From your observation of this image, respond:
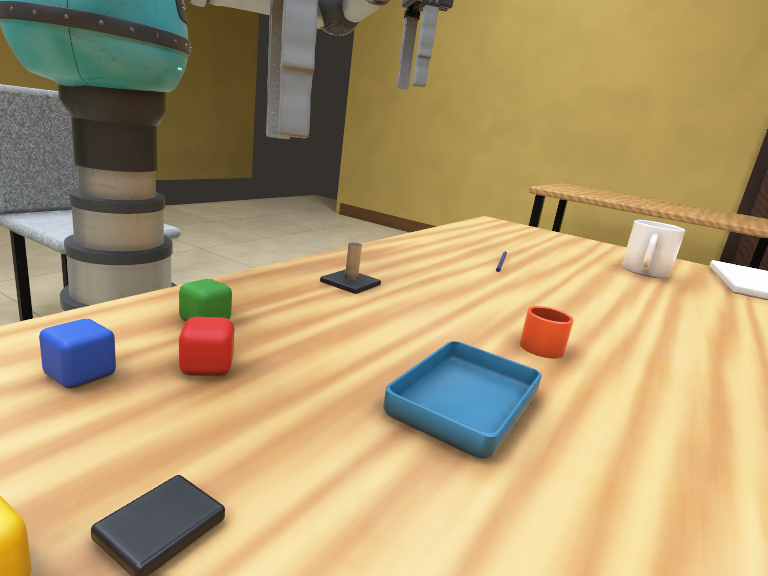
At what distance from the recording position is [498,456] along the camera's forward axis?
342mm

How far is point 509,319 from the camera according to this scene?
1.995 ft

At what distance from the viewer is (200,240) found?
3441 mm

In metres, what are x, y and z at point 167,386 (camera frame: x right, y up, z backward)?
(-0.164, -0.075, -0.369)

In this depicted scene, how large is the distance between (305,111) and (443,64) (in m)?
4.32

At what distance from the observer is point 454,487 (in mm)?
306

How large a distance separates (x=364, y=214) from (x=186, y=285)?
450.2cm

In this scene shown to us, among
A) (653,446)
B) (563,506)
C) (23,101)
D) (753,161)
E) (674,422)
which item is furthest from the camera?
(753,161)

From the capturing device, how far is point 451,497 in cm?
29.7

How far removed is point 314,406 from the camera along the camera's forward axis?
0.37 meters

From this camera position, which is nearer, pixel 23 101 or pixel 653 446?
pixel 653 446

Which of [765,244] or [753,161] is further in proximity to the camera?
[753,161]

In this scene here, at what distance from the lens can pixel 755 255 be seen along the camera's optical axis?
2.91 metres

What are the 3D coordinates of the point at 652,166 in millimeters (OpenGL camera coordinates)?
(1938, 877, -3514)

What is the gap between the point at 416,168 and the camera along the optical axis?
177.29 inches

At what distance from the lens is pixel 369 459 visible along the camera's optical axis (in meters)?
0.32

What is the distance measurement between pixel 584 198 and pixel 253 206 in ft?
10.67

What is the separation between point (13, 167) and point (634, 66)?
3718 mm

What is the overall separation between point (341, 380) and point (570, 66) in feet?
12.99

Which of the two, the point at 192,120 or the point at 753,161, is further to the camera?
the point at 192,120

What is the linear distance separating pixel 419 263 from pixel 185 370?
1.595ft

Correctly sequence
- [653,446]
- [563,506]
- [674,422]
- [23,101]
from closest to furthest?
[563,506] < [653,446] < [674,422] < [23,101]

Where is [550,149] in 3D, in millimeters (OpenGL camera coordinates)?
(1319, 1097, -3855)
